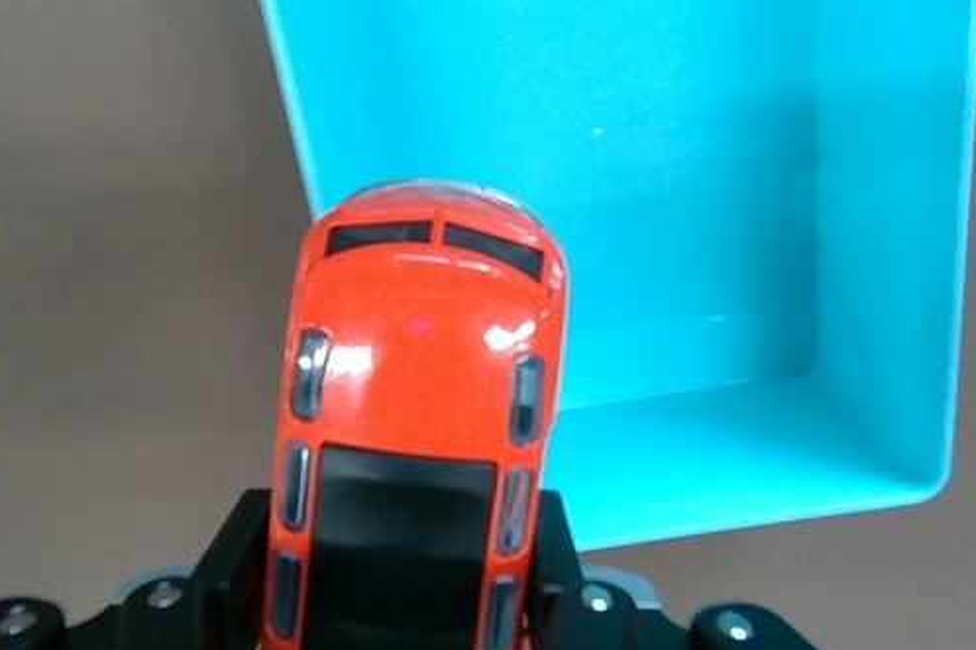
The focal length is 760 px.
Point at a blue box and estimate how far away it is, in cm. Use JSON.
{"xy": [666, 10], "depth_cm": 35.4}
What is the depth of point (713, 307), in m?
0.404
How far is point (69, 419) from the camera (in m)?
0.417
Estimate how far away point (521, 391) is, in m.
0.115
